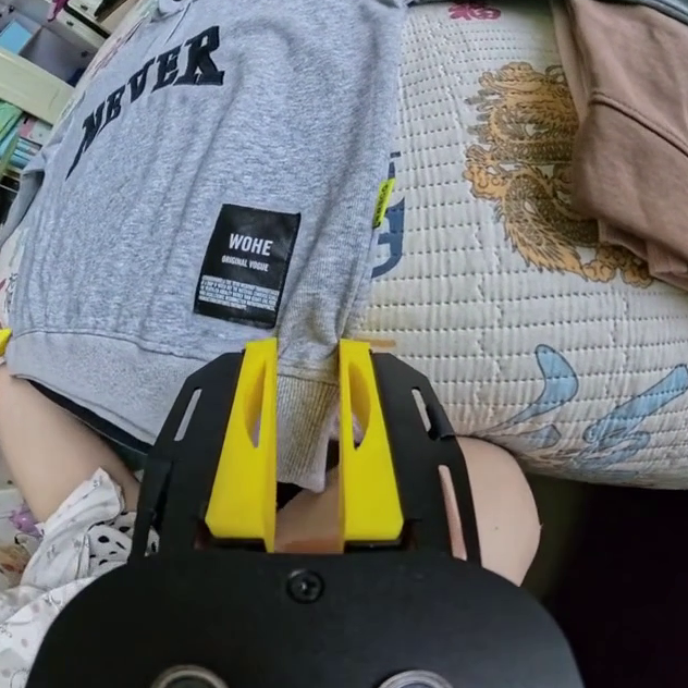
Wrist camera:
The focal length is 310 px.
Question: Find the distance between the spot at pixel (401, 616) and the camera. Measure in inches.
Answer: The distance from the camera to the spot at pixel (401, 616) is 1.5 inches.

Question: Estimate the distance between the camera and the spot at pixel (263, 628). Measure in inches.
Answer: The camera depth at the spot at pixel (263, 628) is 1.4 inches.

Question: Which is closer: the spot at pixel (470, 223), the spot at pixel (146, 315)?
Answer: Checking the spot at pixel (470, 223) against the spot at pixel (146, 315), the one with less depth is the spot at pixel (470, 223).

Question: How far is the spot at pixel (256, 80) away from the spot at pixel (146, 315), in inches?
Answer: The Euclidean distance from the spot at pixel (256, 80) to the spot at pixel (146, 315) measures 9.3 inches.

